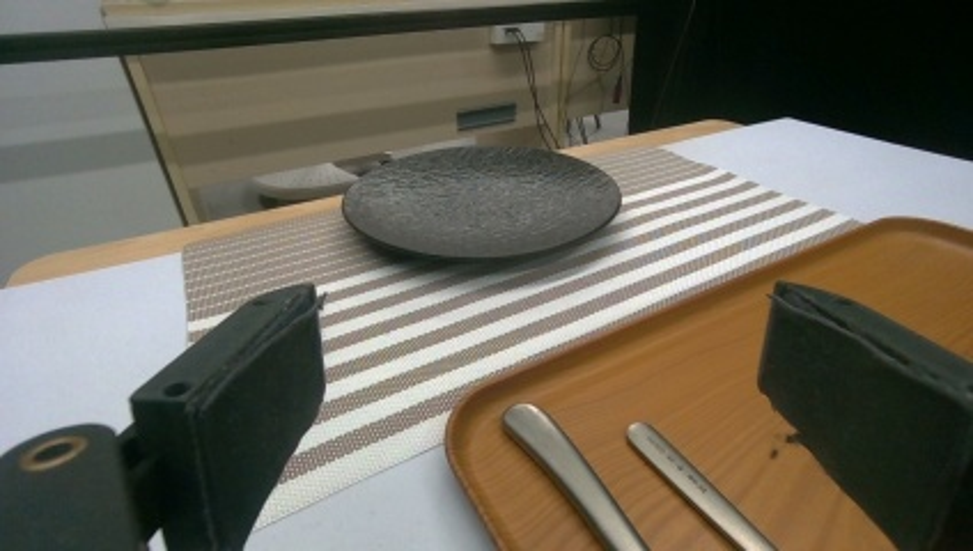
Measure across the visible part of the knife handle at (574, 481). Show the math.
True size ≈ 1.3 cm
Edges: (562, 492), (590, 468)
Apparent size = √((590 - 562)² + (492 - 468)²) = 37 px
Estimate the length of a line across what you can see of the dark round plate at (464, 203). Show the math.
True size ≈ 19.9 cm
Edges: (343, 203), (618, 203)
Apparent size = 618 - 343 = 275 px
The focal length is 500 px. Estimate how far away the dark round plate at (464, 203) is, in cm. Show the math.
Depth = focal length × true size / apparent size = 500 × 19.9 / 275 = 36.2 cm
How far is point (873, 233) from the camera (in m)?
0.342
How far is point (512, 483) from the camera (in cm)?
18.6
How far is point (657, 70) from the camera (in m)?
1.436
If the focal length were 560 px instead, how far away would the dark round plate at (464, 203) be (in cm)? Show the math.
Depth = focal length × true size / apparent size = 560 × 19.9 / 275 = 40.5 cm
